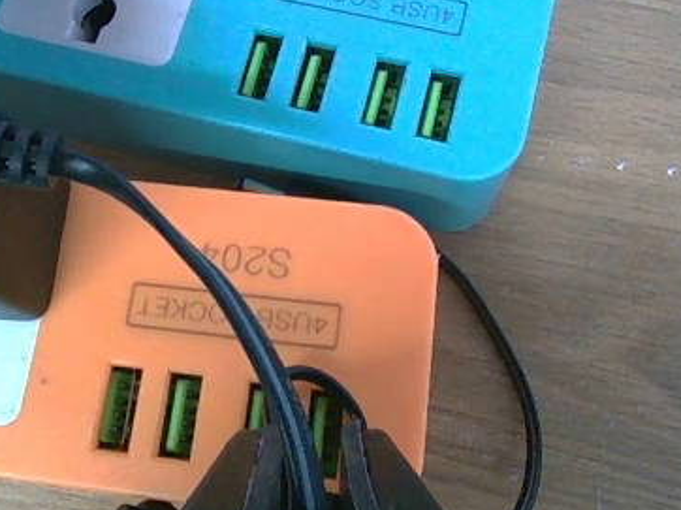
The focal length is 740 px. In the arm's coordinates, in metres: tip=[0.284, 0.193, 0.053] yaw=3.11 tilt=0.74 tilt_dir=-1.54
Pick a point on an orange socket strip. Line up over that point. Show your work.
Orange socket strip: at (337, 277)
Going straight down, the gripper lands at: (313, 472)
Gap right in the image ≈ 0.003 m
Gap up in the image ≈ 0.027 m
Image right, in the arm's axes = (cos(yaw), sin(yaw)) = (cos(3.11), sin(3.11)) = (-1.000, 0.032)
Image up, in the arm's axes = (-sin(yaw), cos(yaw)) = (-0.032, -1.000)
Move = gap right * image right + gap up * image up = 0.003 * (-1.000, 0.032) + 0.027 * (-0.032, -1.000) = (-0.004, -0.027) m
Goal = tip + move = (0.284, 0.193) + (-0.004, -0.027) = (0.280, 0.166) m
Distance to move = sqrt((-0.004)^2 + (-0.027)^2) = 0.027 m
Lined up already (within 0.02 m)? 0.027 >= 0.02, so no
